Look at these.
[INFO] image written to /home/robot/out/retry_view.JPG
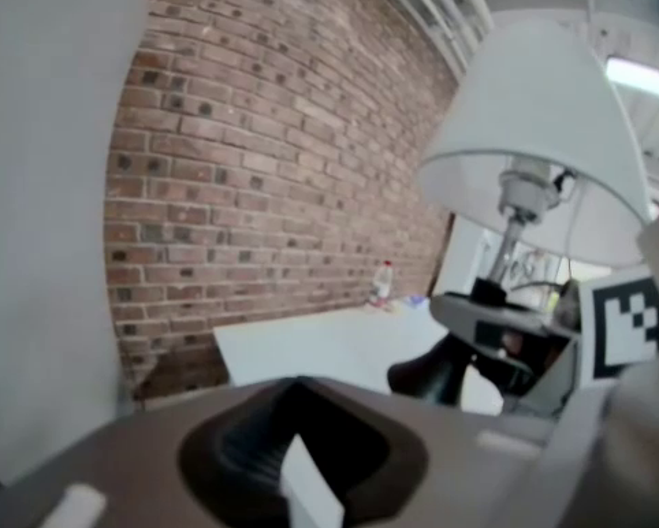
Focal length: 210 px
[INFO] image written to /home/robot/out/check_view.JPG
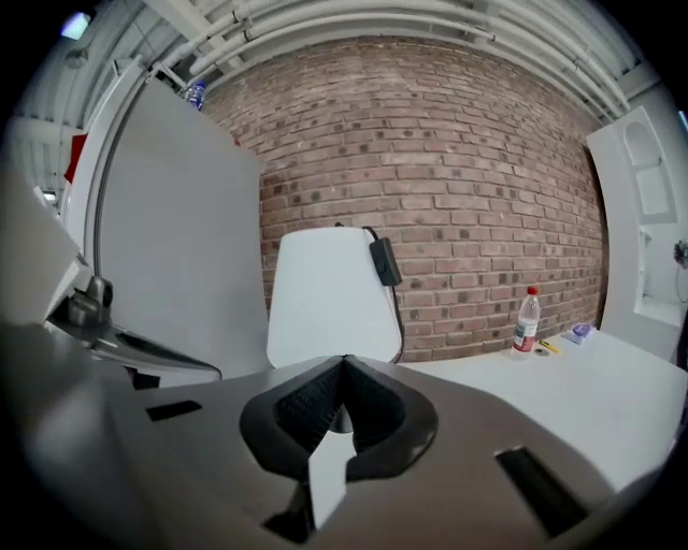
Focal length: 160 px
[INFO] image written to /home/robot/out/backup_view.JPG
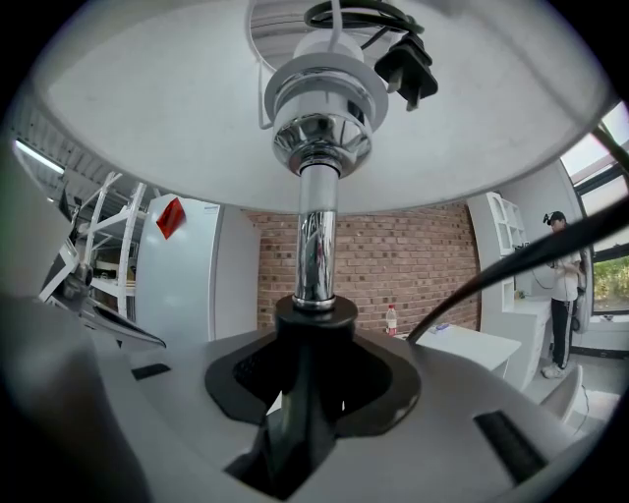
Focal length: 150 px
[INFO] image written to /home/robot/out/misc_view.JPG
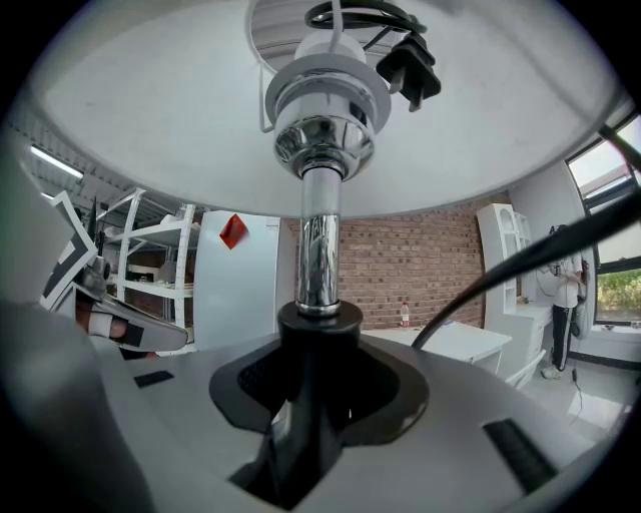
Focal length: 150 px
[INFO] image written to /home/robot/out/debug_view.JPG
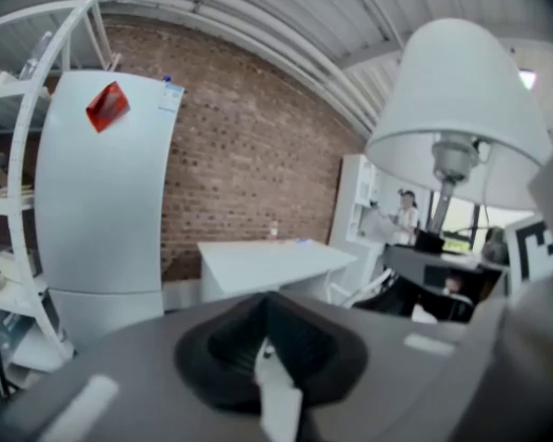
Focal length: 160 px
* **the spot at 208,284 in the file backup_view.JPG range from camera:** 46.1 centimeters.
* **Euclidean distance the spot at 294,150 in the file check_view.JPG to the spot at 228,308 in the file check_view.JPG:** 64.2 centimeters.
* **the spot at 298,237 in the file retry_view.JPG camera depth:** 73.1 centimeters.
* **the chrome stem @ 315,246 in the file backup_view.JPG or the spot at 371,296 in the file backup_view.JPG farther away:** The spot at 371,296 in the file backup_view.JPG.
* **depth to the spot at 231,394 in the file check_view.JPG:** 4.9 centimeters.
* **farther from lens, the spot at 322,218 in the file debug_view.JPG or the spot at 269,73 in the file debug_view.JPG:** The spot at 322,218 in the file debug_view.JPG.
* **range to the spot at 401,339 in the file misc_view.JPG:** 87.2 centimeters.
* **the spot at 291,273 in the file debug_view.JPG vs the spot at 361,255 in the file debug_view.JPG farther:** The spot at 361,255 in the file debug_view.JPG.
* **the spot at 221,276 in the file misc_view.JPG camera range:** 71.3 centimeters.
